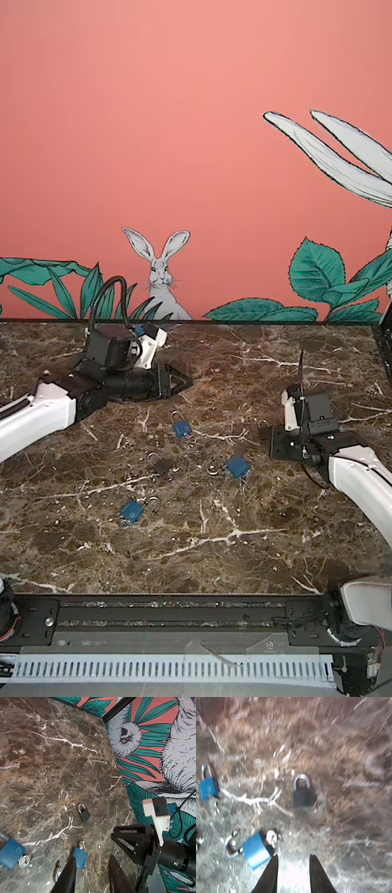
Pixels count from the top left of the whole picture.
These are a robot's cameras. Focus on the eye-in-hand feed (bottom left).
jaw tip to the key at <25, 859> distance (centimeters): 18.8
